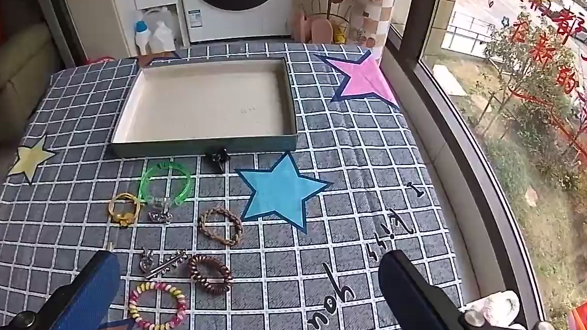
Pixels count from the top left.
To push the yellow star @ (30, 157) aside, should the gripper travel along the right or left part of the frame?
left
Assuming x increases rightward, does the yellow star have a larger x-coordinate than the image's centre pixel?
no
